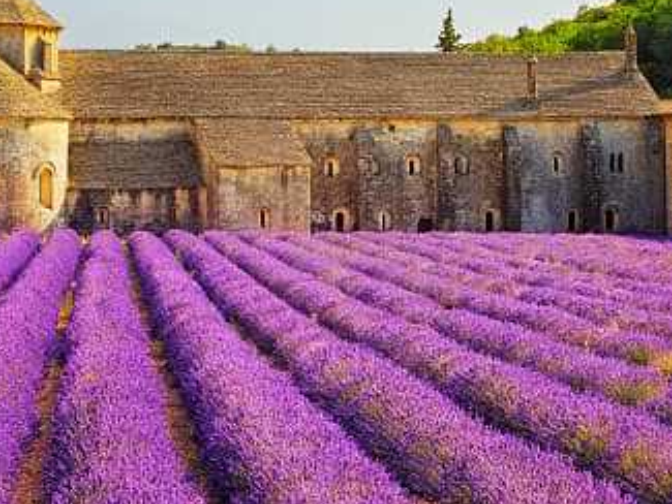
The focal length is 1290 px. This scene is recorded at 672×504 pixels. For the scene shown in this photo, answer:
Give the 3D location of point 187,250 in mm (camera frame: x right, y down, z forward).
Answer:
(-3497, -32, 30502)

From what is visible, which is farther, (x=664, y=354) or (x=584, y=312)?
(x=584, y=312)

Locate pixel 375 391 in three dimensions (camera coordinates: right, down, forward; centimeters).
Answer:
(33, 117, 1081)

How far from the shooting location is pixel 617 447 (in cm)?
852

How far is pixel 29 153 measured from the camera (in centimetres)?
3996

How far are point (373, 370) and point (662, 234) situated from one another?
1480 inches

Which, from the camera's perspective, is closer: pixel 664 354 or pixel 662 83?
pixel 664 354

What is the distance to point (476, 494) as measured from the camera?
744 cm

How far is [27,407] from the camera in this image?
11.3 meters

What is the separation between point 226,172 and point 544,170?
42.4ft

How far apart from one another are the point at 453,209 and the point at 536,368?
112 ft

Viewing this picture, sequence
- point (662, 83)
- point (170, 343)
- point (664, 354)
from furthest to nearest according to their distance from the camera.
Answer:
point (662, 83)
point (170, 343)
point (664, 354)

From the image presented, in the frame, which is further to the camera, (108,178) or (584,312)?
(108,178)

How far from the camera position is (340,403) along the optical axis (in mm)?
10883

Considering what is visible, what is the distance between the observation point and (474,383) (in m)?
11.4

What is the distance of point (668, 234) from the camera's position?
4744 cm

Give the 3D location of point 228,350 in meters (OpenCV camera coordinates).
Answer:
(-1.10, 1.01, 13.38)

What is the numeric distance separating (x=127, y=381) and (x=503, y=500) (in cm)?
512

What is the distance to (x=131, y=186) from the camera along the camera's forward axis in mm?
42606

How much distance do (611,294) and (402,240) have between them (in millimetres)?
15585

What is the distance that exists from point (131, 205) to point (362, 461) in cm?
3510

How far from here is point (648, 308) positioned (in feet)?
58.7

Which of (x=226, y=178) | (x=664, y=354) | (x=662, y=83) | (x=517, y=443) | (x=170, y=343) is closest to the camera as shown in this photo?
(x=517, y=443)
